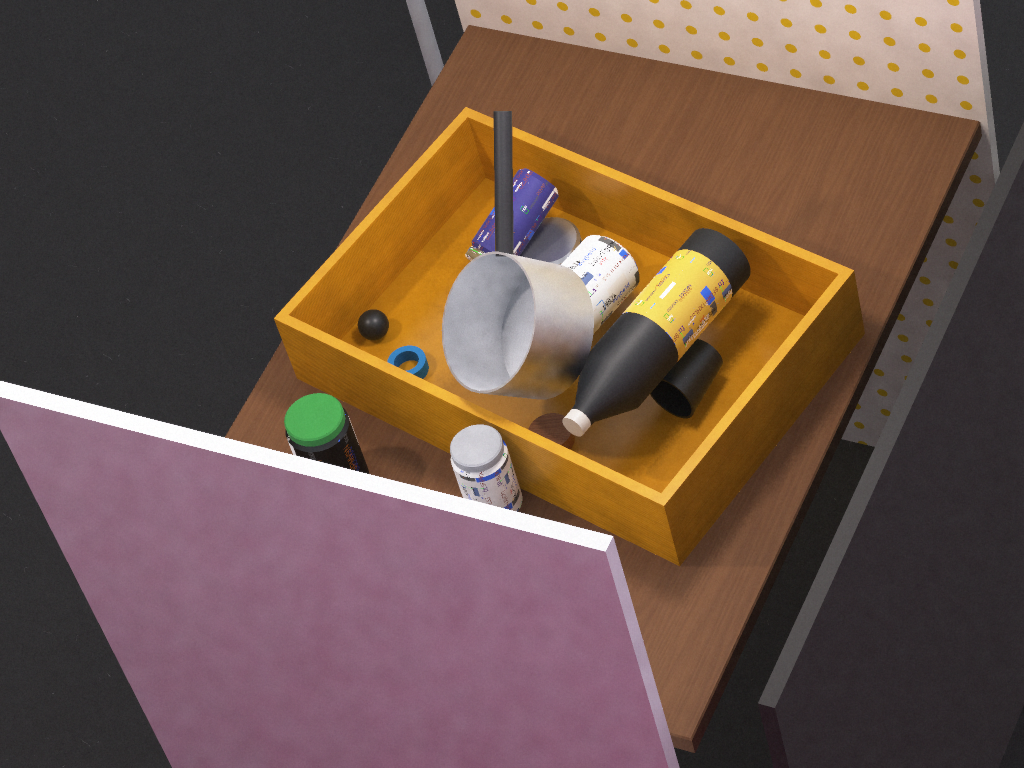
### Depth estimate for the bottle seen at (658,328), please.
3.91m.

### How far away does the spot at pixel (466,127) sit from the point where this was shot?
4.23m.

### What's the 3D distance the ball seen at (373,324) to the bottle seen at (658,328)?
0.42m.

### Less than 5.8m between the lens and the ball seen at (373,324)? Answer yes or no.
Yes.

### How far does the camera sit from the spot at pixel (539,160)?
4.19m.

